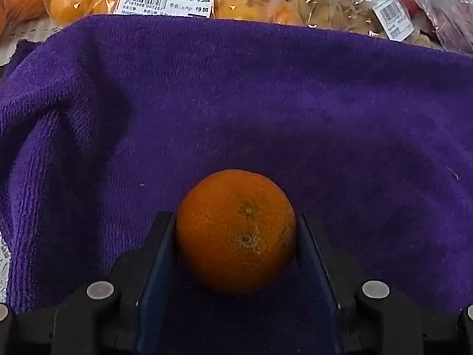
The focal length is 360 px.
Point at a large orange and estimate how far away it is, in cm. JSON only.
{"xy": [234, 219], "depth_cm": 10.5}
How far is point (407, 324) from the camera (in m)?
0.06
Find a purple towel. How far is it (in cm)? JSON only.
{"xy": [416, 150], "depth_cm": 19.0}
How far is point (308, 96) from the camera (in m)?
0.20
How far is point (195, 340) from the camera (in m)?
0.11
